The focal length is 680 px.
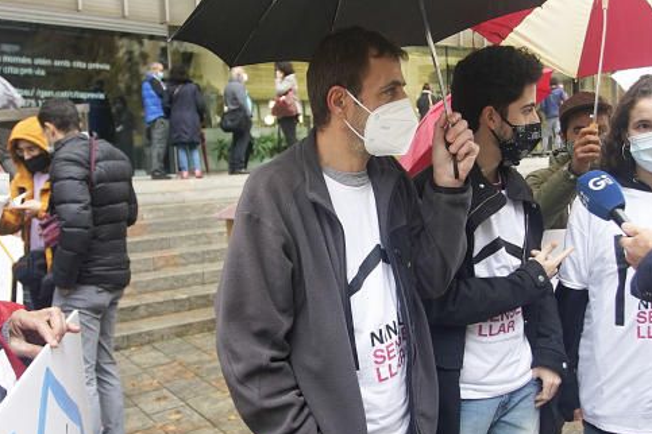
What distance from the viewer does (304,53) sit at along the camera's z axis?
2434 mm

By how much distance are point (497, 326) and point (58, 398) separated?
1.44 metres

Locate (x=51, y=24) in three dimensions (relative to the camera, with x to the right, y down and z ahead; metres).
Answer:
(-5.01, -3.51, 12.46)

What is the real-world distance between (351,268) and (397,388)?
385mm

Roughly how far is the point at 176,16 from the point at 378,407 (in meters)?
13.4

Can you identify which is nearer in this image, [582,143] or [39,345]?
[39,345]

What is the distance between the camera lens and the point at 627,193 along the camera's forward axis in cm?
249

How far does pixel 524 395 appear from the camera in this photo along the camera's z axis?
2.40 m

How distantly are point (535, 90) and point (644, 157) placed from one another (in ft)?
1.47

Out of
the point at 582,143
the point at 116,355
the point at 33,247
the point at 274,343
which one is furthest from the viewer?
the point at 116,355

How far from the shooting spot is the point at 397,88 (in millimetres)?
2061

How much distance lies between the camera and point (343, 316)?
1829mm

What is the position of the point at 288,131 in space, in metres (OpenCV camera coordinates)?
(-0.72, -1.63, 13.02)

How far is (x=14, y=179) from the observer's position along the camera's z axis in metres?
4.36

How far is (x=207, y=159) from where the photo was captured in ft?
47.0

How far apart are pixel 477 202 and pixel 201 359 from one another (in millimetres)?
4464

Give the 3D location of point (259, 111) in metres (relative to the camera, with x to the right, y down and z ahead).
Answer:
(-1.53, -2.44, 15.75)

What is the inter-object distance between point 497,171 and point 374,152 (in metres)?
0.68

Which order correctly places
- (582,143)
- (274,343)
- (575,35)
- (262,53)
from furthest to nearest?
(575,35)
(582,143)
(262,53)
(274,343)

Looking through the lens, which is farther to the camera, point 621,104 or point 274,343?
point 621,104

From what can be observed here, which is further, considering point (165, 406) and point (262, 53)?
point (165, 406)

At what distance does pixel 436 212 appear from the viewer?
81.4 inches

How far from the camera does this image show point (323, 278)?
182cm
